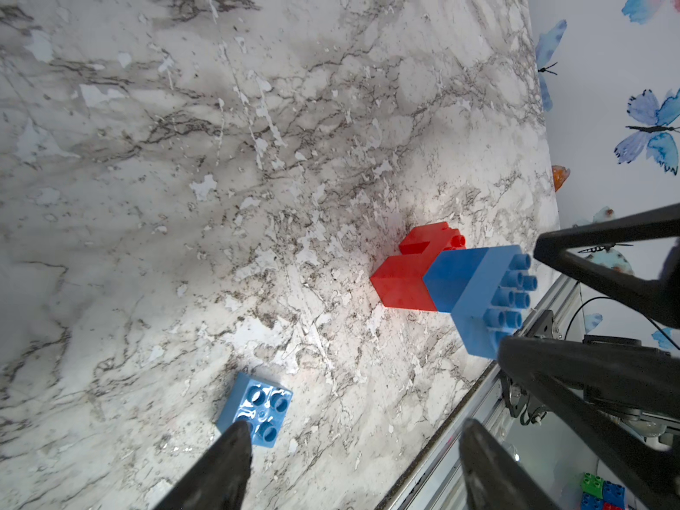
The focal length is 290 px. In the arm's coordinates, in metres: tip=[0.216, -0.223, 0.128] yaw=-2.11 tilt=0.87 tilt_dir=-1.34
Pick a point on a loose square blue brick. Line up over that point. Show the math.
Loose square blue brick: pixel (257, 408)
Where the gripper would land: (231, 365)
Offset right in the picture ~ 0.010 m
Offset up in the picture ~ -0.021 m
Picture right, in the arm's axes = (cos(yaw), sin(yaw)) = (cos(-2.11), sin(-2.11)) = (-0.513, -0.858)
Picture up, in the arm's axes = (-sin(yaw), cos(yaw)) = (0.858, -0.513)
Move = offset right * picture right + offset up * picture up = 0.010 * (-0.513, -0.858) + (-0.021) * (0.858, -0.513) = (-0.023, 0.002) m
New position = tip + move = (0.216, -0.223) + (-0.023, 0.002) = (0.193, -0.221) m
Length of the move = sqrt((-0.023)**2 + 0.002**2) = 0.023 m
Already lined up (within 0.02 m)? 0.023 >= 0.02, so no
